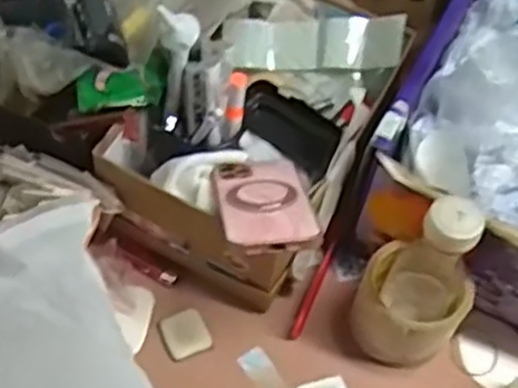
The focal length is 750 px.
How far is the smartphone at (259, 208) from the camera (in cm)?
62.6
